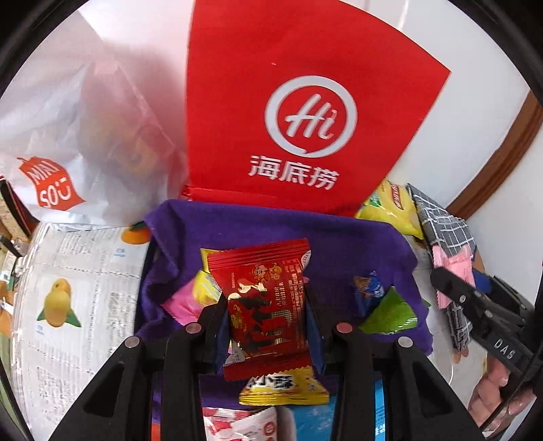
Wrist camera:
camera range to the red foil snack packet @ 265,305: 94mm
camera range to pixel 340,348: 68mm
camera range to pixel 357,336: 68mm
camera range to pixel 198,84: 129mm
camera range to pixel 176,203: 224mm
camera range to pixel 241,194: 238mm
